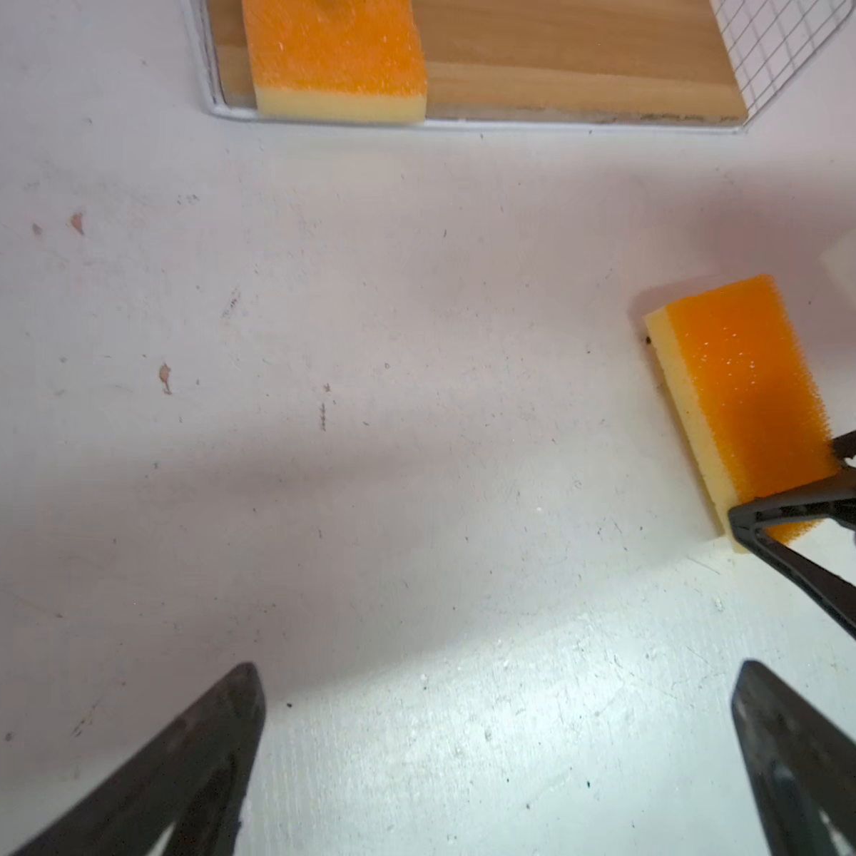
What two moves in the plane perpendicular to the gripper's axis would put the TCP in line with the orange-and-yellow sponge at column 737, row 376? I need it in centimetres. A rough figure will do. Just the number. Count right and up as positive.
[11, 0]
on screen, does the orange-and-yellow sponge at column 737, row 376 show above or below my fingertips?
above
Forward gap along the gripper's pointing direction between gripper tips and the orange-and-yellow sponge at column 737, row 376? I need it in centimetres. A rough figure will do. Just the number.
15
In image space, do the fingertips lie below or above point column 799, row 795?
above
